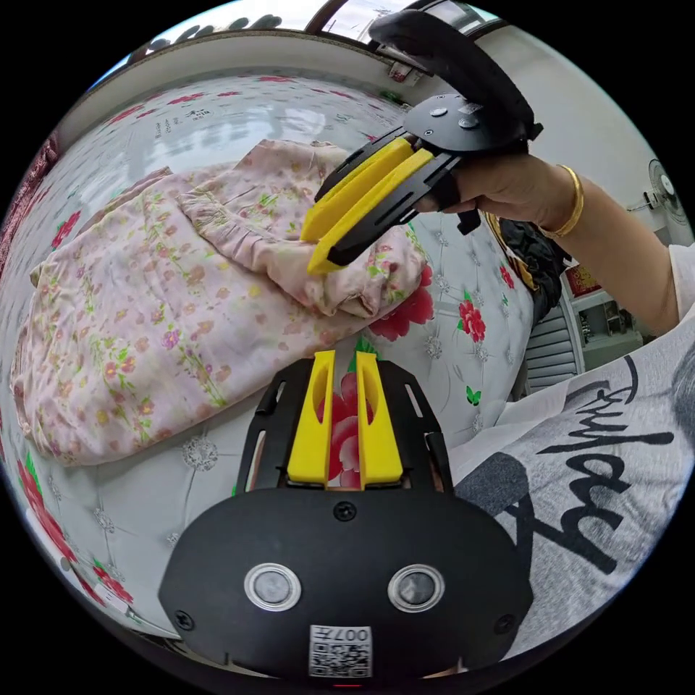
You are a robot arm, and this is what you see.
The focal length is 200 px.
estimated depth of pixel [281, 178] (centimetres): 22.9
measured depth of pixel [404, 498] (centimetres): 4.9
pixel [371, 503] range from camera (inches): 1.9
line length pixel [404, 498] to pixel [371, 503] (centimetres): 1.0
